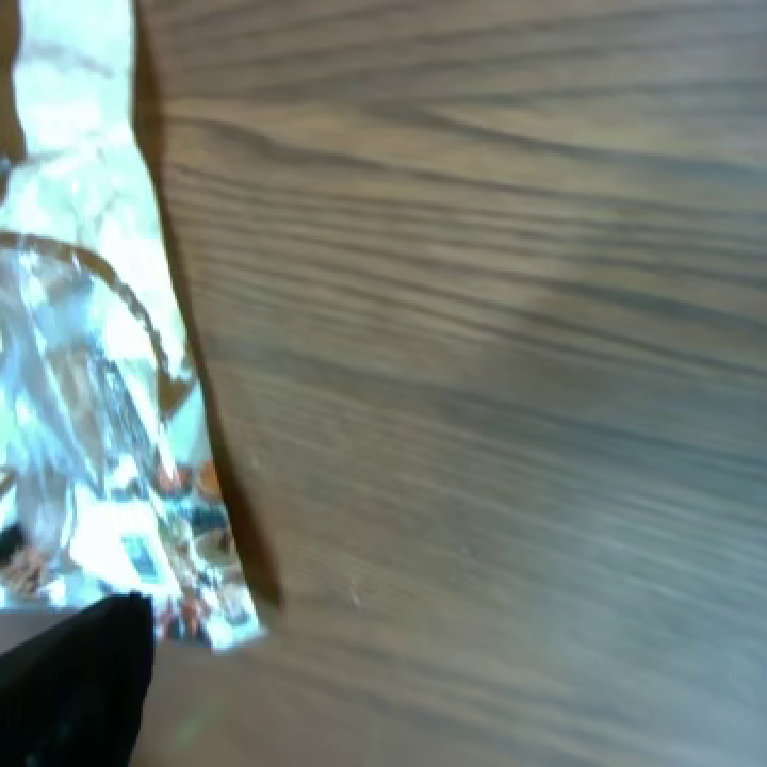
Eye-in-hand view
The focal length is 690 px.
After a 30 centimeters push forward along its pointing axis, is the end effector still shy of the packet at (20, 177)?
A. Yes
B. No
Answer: B
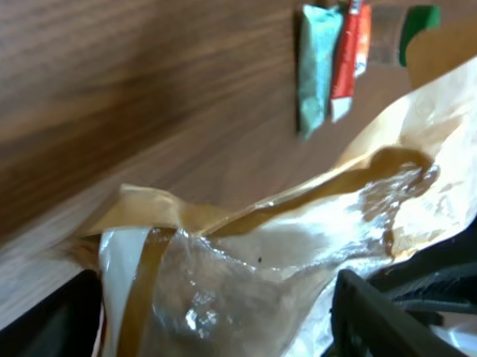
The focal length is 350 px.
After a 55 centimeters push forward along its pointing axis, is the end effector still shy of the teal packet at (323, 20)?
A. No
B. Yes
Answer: A
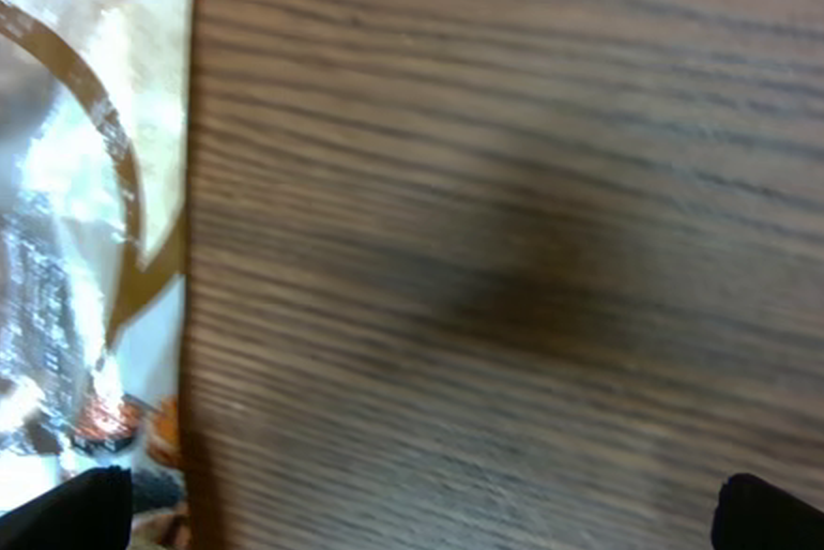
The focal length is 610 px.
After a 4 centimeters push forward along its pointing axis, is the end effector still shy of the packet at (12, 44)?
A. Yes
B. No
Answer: A
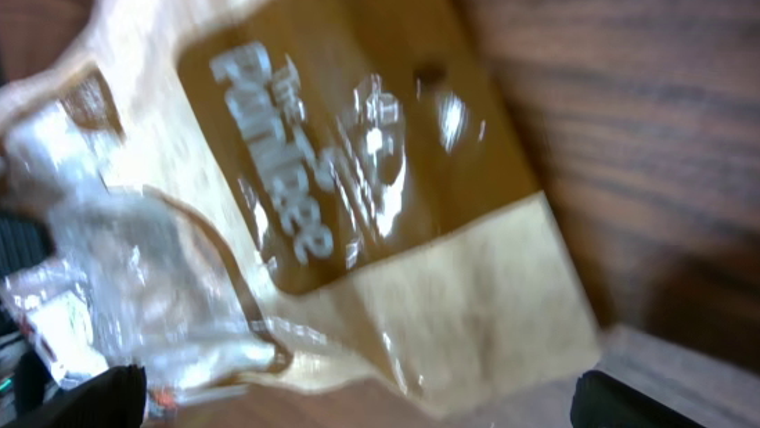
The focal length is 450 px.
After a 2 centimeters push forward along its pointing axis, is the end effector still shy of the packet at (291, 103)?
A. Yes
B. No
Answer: A
